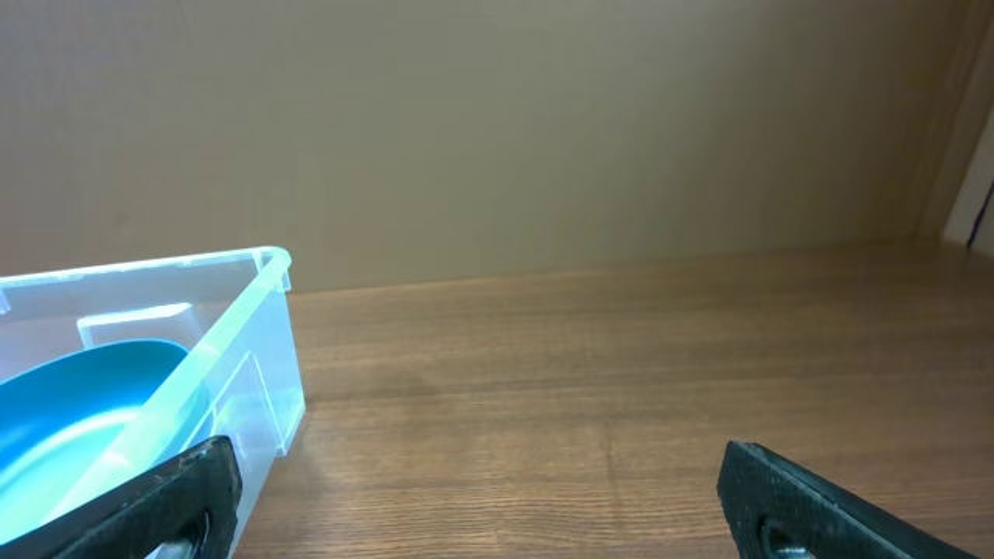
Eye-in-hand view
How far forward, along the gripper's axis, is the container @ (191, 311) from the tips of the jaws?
11.2 in in the pointing direction.

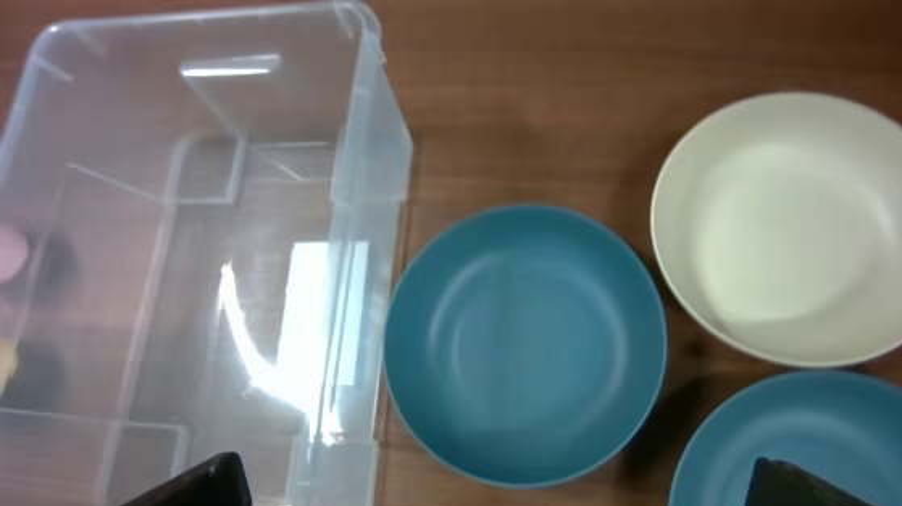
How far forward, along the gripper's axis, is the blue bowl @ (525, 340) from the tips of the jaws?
11.4 in in the pointing direction.

